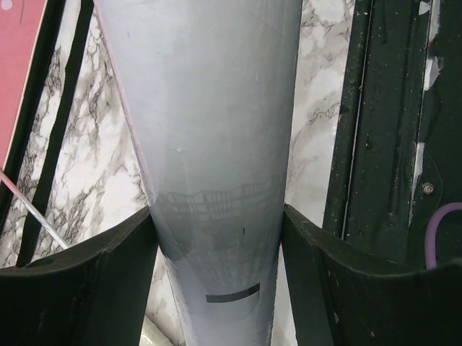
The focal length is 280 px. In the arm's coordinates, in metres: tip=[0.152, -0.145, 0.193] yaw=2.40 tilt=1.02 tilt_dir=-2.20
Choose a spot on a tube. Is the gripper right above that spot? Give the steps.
Tube: pixel (209, 130)
Going straight down, the gripper lands at: (220, 212)
Error right in the image ~ 0.011 m (measured in the arm's xy plane; from this camera angle, the point appears left of the landing spot)
Error up in the image ~ 0.024 m
Image right, in the arm's axes = (cos(yaw), sin(yaw)) = (cos(2.40), sin(2.40)) = (-0.737, 0.675)
Image up, in the arm's axes = (-sin(yaw), cos(yaw)) = (-0.675, -0.737)
Move = error right * image right + error up * image up = 0.011 * (-0.737, 0.675) + 0.024 * (-0.675, -0.737) = (-0.024, -0.010) m
New position = tip + move = (0.152, -0.145) + (-0.024, -0.010) = (0.128, -0.155) m
Length of the move = sqrt((-0.024)**2 + (-0.010)**2) = 0.026 m
Lined up (within 0.02 m)? 0.026 >= 0.02, so no
